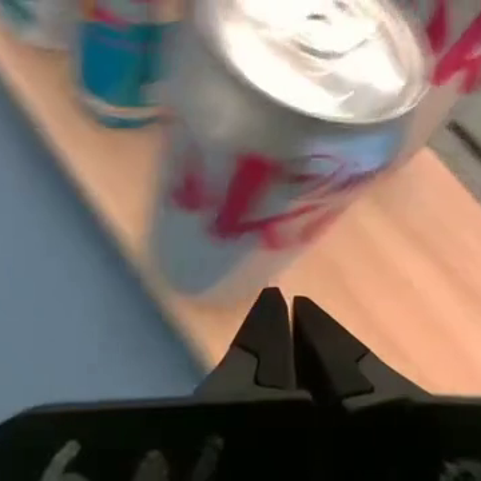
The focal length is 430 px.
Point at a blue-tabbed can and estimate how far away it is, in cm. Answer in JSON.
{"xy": [127, 26], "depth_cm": 16.0}
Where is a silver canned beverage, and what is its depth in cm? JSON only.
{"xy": [295, 87], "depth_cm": 9.0}
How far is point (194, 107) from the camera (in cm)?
10.4
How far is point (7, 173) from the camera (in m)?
0.247
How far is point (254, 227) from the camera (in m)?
0.127
